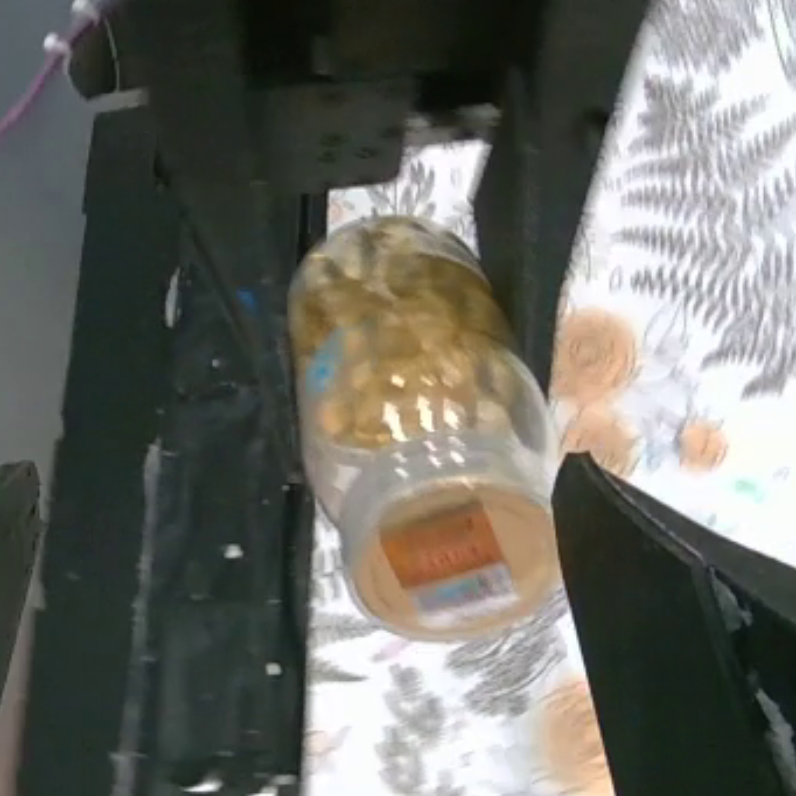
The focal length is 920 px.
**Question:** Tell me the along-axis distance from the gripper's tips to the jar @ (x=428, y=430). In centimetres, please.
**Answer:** approx. 1.6 centimeters

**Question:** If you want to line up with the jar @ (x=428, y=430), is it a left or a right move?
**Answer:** right

